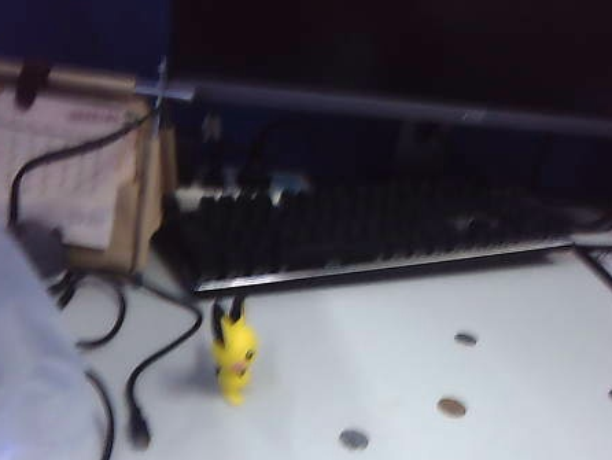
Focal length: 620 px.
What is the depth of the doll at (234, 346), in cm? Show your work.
True size: about 7.1 cm
Opposite edges: (234, 298), (234, 404)
Apparent size = 404 - 298 = 106 px
Distance from the camera = focal length * true size / apparent size = 620 * 7.1 / 106 = 41.5 cm
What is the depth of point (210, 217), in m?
0.58
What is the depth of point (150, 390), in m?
0.41
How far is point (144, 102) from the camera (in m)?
0.52
